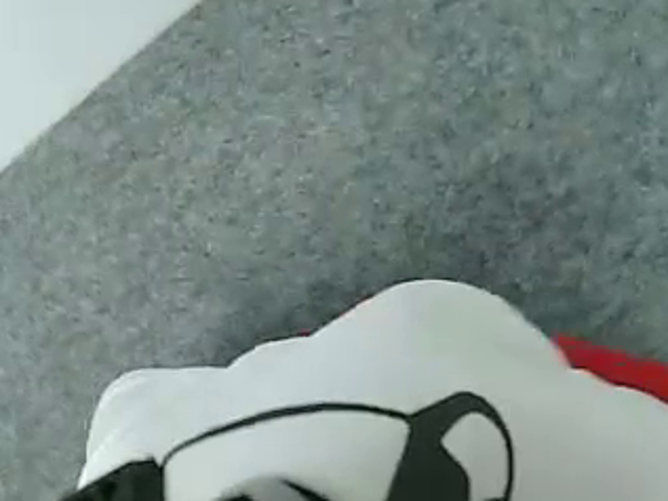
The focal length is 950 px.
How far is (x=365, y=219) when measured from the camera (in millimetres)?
416

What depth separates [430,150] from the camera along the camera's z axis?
42.4 centimetres

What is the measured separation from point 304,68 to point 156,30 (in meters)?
0.082

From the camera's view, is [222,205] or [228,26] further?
[228,26]

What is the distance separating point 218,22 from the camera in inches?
19.23

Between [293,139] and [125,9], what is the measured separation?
4.27 inches

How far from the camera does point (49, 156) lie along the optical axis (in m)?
0.478

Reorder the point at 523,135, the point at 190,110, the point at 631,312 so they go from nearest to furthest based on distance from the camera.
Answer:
the point at 631,312 → the point at 523,135 → the point at 190,110

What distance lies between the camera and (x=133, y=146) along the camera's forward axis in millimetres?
467

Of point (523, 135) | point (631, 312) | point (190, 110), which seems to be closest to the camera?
point (631, 312)

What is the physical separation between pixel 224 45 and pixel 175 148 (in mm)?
61

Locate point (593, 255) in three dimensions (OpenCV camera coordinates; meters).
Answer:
(0.099, 0.003, 0.384)

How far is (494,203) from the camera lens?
0.405 m

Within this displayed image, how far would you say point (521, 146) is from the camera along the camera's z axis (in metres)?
0.414

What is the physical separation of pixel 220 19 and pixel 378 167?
5.00 inches

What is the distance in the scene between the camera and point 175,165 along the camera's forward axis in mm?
455

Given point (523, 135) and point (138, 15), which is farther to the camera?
point (138, 15)

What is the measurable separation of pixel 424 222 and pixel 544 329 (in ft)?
0.226

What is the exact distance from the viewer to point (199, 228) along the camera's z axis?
435 mm

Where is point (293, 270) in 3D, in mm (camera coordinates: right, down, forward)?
(-17, 9, 413)

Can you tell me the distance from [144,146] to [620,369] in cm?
24.3

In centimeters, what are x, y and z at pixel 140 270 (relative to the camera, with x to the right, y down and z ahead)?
(-8.9, 0.9, 43.2)

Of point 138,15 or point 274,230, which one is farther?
point 138,15
